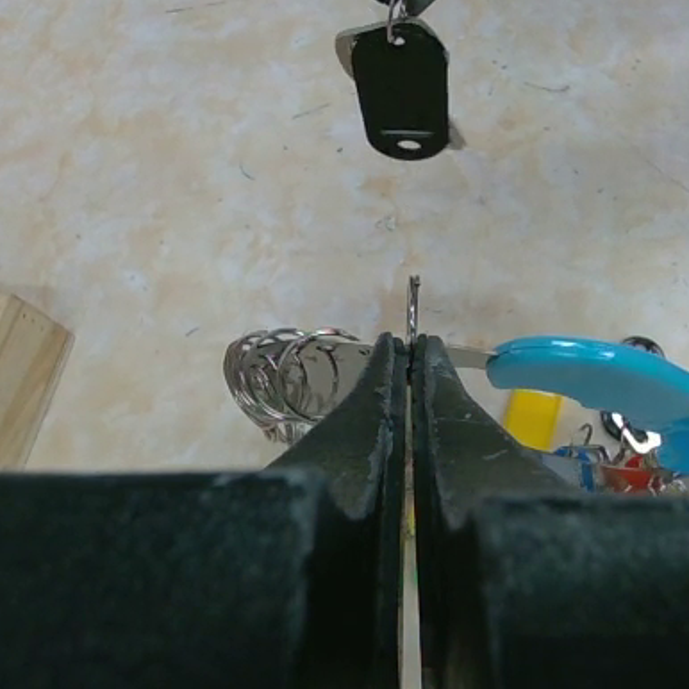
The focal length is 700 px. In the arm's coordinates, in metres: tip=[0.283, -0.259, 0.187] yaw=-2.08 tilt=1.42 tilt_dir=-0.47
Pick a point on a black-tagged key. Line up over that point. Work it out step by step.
Black-tagged key: at (404, 95)
Spot straight below the gripper: (525, 516)
Error right in the image ≈ 0.004 m
Error up in the image ≈ 0.052 m
Image right, in the arm's axes = (cos(yaw), sin(yaw)) = (cos(-2.08), sin(-2.08)) = (-0.487, -0.873)
Image up, in the arm's axes = (-sin(yaw), cos(yaw)) = (0.873, -0.487)
Move = error right × image right + error up × image up = 0.004 × (-0.487, -0.873) + 0.052 × (0.873, -0.487) = (0.043, -0.029) m
Target = tip + move = (0.283, -0.259) + (0.043, -0.029) = (0.326, -0.288) m
Length of the move = √(0.043² + (-0.029)²) = 0.052 m
Lined up to begin with (within 0.02 m)? 0.052 ≥ 0.02, so no
